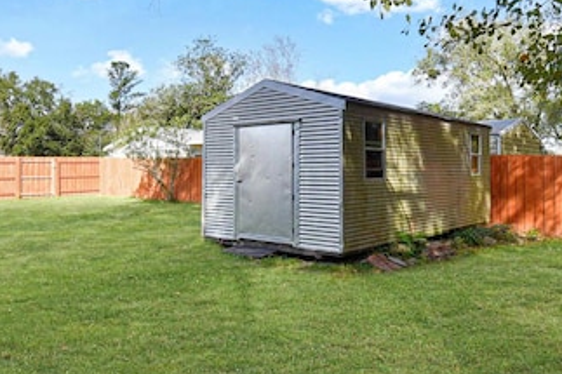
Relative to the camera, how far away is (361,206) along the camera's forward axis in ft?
26.3

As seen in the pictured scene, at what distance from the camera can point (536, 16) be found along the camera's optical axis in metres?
3.40

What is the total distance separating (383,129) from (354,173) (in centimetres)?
109

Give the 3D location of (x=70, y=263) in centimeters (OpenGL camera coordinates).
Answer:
(-299, -107, -789)

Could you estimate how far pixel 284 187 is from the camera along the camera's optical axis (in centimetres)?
838

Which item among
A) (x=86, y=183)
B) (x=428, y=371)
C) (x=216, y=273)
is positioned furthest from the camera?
(x=86, y=183)

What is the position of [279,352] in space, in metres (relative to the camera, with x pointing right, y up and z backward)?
(-0.01, -1.27, -4.31)

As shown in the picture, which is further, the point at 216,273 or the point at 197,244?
the point at 197,244

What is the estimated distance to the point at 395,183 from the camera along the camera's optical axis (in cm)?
874

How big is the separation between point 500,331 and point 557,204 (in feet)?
23.3

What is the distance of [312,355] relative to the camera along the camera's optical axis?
13.9ft

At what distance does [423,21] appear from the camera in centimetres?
376

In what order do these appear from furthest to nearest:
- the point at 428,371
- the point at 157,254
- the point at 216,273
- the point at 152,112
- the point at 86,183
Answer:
the point at 152,112
the point at 86,183
the point at 157,254
the point at 216,273
the point at 428,371

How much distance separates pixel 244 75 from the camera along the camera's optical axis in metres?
27.4

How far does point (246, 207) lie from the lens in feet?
29.4

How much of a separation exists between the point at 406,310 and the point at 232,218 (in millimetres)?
4301

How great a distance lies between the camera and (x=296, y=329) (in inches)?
193

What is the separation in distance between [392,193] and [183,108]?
18.8 m

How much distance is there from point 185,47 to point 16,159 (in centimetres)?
1004

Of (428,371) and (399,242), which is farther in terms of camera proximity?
(399,242)

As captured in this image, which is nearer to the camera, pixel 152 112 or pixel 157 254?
pixel 157 254

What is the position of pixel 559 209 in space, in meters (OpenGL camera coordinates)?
(5.52, -0.43, -10.75)

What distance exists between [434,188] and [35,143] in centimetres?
3003
